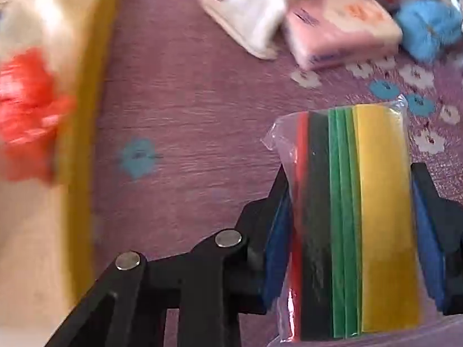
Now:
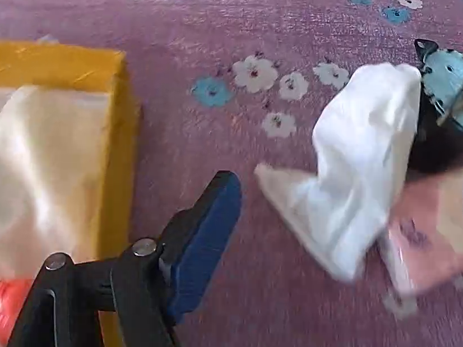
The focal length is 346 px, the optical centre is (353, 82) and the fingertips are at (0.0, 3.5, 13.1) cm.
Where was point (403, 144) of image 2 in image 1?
out of view
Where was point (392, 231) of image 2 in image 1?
[291, 17]
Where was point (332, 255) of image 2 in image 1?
[248, 38]
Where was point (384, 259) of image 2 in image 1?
[288, 44]
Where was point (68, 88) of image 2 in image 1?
out of view
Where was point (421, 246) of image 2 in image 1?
[311, 24]
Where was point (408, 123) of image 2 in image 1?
out of view
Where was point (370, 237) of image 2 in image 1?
[273, 20]
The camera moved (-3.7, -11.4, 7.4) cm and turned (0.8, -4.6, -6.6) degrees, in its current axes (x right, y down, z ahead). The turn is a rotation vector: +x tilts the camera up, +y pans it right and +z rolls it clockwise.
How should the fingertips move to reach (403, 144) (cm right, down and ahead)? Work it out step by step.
Same point in image 1: out of view, so can't triangulate
Depth by eye ≈ 14.2 cm
Right of the camera = (x − centre x) × depth ÷ focal length = (403 − 353) × 14.2 ÷ 346 = 2.1 cm
Down from the camera = (y − centre y) × depth ÷ focal length = (144 − 82) × 14.2 ÷ 346 = 2.5 cm
Offset = (right, down, depth) − fingertips = (2.1, 2.5, 14.2) − (0.0, 3.5, 13.1) = (2.1, -1.0, 1.1) cm
Would the fingertips close on that exact spot? maybe
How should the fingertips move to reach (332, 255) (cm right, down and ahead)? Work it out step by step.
Same point in image 1: (248, 38)
Lens distortion: too large to triangulate
Depth by eye ≈ 15.0 cm
Right of the camera ≈ -1.0 cm
Down from the camera ≈ 8.3 cm
Offset = (right, down, depth) − fingertips = (-1.0, 8.3, 15.0) − (0.0, 3.5, 13.1) = (-1.0, 4.8, 1.9) cm
Would the fingertips close on that exact spot? no
